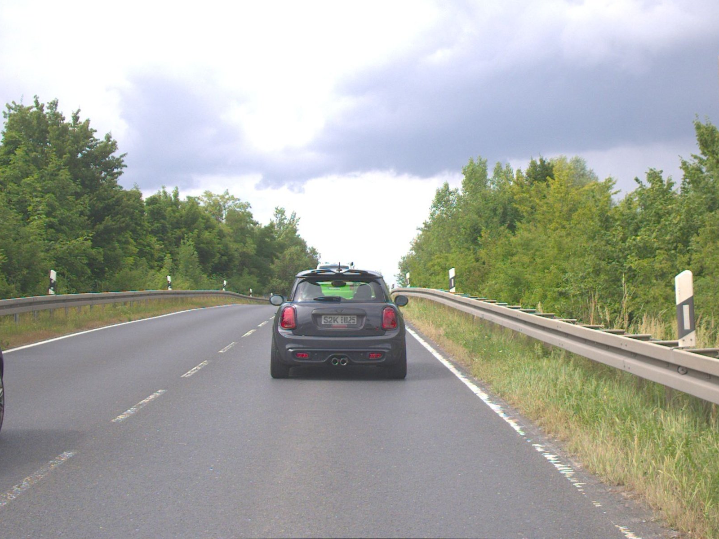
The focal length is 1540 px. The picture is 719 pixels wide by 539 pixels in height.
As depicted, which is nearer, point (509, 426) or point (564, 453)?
point (564, 453)

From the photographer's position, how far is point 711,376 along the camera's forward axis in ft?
36.3

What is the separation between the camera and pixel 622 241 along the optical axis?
97.0 feet

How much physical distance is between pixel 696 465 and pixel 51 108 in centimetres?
5441

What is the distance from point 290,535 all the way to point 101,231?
50.1 metres

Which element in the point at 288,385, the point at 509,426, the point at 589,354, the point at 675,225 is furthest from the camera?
the point at 675,225

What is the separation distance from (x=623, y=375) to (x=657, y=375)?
3406 mm

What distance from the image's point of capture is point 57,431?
13314mm

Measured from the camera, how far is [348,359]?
19275 millimetres

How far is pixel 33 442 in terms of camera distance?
1240 centimetres

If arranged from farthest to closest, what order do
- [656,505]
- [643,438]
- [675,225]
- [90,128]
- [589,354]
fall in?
[90,128], [675,225], [589,354], [643,438], [656,505]

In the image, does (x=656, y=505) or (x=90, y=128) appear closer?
(x=656, y=505)

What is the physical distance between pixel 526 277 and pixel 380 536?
111 ft

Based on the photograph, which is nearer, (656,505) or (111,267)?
(656,505)

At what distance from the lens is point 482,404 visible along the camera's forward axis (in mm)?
16111

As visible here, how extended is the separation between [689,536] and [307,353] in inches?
424

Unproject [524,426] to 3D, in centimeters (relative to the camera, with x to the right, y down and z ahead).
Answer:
(149, 141, 1392)

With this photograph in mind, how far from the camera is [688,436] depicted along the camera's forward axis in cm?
1123

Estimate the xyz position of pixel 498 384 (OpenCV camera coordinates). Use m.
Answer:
(1.69, 1.39, 18.68)

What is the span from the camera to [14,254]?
44.2 meters

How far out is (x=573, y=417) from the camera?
13636mm

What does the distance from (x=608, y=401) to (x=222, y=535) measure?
6386mm

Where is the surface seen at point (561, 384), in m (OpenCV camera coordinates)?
(2.08, 1.18, 15.93)
